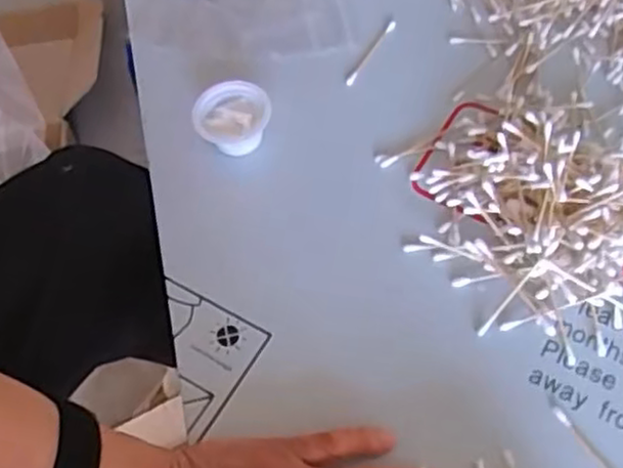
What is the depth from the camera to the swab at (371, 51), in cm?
55.1
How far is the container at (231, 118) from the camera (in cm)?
50.5
